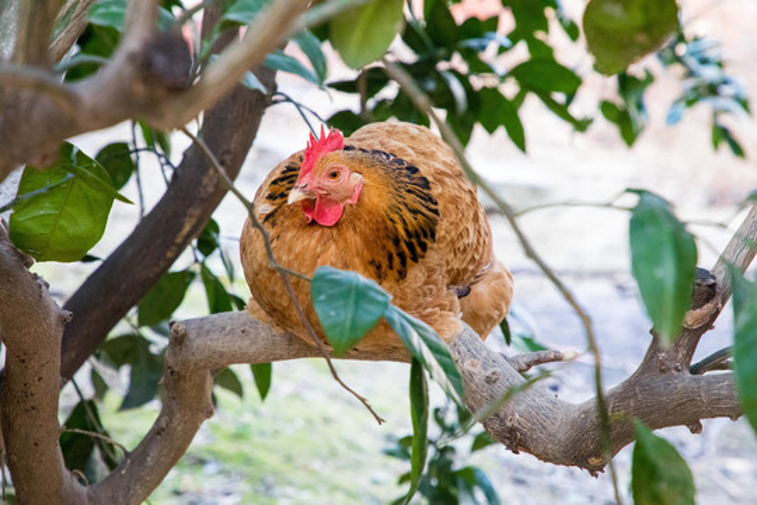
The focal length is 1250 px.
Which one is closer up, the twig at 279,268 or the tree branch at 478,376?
The twig.

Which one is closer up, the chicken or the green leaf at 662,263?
The green leaf.

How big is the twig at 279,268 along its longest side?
0.30 meters.

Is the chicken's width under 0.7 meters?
Yes.

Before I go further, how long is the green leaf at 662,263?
0.11 meters.

